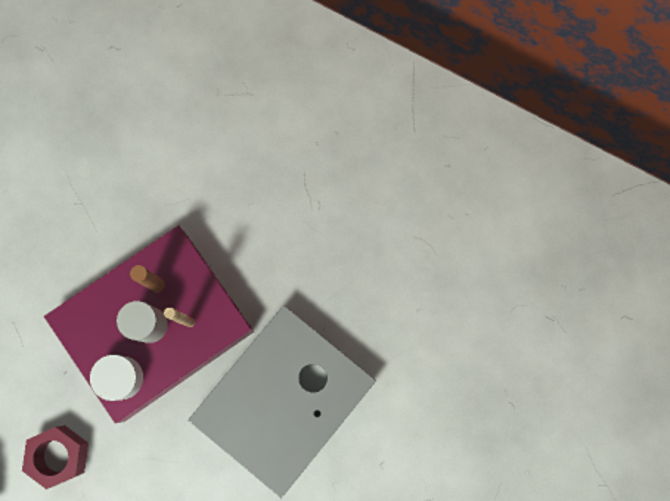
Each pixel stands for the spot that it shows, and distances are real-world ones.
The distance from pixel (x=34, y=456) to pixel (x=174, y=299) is 126 mm.
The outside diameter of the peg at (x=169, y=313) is 6 mm.
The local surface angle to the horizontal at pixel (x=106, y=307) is 0 deg.
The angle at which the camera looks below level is 79 deg.
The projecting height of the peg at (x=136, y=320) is 32 mm.
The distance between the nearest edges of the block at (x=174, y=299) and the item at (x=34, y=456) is 26 mm.
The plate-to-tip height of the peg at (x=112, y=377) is 18 mm.
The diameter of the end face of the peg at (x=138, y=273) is 9 mm.
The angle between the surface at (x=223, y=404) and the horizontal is 0 deg.
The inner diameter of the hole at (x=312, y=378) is 18 mm.
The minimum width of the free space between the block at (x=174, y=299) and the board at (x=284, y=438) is 5 mm.
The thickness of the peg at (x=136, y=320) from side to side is 21 mm.
